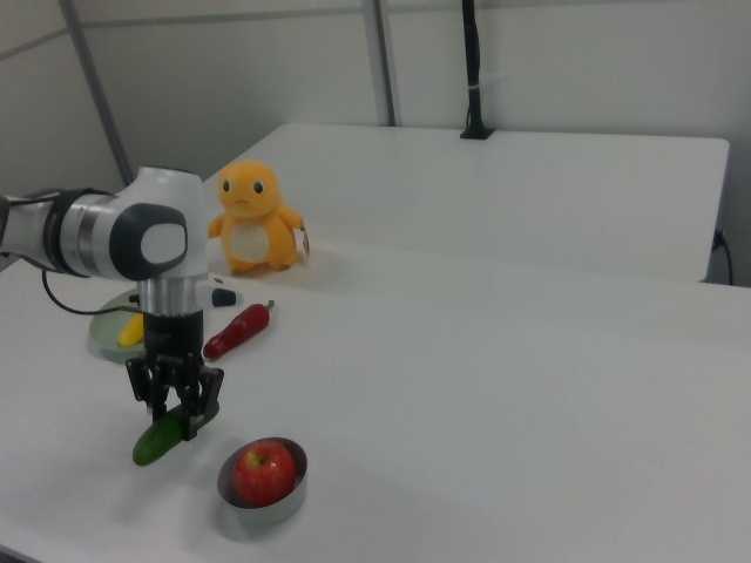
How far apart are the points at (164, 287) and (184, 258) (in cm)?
4.3
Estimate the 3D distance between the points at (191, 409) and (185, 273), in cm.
18.5
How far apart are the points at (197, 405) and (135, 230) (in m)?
0.26
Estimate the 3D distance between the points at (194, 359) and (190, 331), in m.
0.04
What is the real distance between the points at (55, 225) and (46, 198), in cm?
4.6
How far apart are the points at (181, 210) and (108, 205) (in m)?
0.09
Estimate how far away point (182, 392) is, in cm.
92.8
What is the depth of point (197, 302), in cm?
90.0
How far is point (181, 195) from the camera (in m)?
0.86
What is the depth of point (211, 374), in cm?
91.6
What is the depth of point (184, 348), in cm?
91.0
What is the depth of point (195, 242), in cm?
88.7
